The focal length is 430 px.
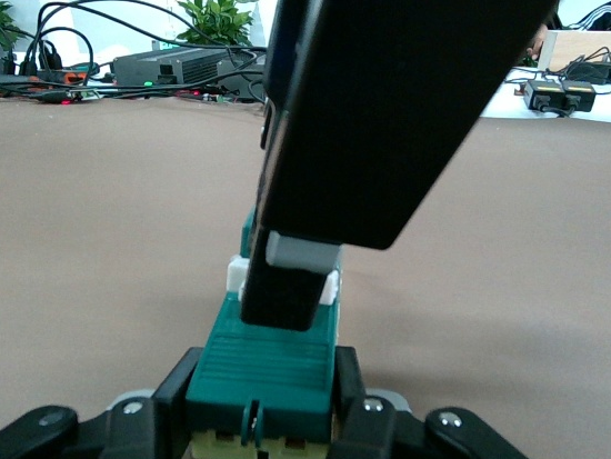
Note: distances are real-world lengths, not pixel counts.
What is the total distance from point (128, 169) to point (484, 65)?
0.35 meters

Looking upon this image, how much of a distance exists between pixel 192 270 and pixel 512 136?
409 mm

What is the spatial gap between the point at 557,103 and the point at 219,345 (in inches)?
26.97

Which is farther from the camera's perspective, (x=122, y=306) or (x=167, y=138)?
(x=167, y=138)

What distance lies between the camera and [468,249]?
260 mm

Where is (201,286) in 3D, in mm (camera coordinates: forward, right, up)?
(223, -54, -29)

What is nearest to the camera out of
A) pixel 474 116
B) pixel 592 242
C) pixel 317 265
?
pixel 474 116

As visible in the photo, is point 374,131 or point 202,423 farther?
point 202,423

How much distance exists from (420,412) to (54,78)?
2.619 feet

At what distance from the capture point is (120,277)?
0.23 metres

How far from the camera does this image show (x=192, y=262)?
9.56 inches

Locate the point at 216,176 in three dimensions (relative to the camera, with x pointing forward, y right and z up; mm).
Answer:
(364, -76, 45)

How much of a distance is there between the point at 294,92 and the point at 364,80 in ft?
0.04

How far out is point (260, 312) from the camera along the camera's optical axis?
129 millimetres

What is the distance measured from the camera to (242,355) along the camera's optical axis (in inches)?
5.35

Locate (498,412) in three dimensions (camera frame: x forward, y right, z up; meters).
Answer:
(0.155, 0.070, -0.066)

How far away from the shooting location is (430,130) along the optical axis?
85mm

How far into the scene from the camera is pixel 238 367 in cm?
13.1

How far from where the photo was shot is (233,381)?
0.13 m

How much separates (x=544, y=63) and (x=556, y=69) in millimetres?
41

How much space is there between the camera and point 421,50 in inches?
2.94

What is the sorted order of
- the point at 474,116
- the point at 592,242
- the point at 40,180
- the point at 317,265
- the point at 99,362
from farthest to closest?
the point at 40,180, the point at 592,242, the point at 99,362, the point at 317,265, the point at 474,116

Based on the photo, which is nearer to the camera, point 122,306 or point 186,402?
point 186,402
